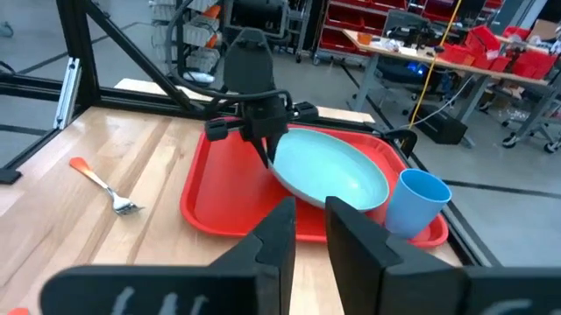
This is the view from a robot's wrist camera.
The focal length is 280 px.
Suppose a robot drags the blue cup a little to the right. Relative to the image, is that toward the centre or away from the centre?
away from the centre

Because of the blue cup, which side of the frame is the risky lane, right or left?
right

